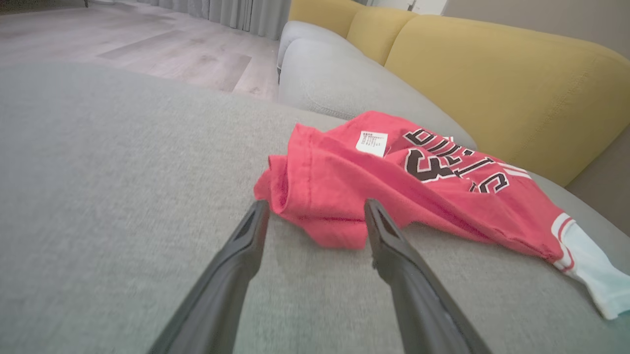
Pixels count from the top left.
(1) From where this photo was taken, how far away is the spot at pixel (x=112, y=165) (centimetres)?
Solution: About 17.1 cm.
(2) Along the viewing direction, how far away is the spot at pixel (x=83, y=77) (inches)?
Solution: About 10.7 in.
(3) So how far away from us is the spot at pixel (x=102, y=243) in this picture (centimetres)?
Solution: About 12.9 cm.
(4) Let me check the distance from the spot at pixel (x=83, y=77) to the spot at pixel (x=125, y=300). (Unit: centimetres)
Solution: About 30.5 cm.
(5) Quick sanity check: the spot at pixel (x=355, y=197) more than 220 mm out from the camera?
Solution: No.
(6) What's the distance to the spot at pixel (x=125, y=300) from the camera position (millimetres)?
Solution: About 114 mm.
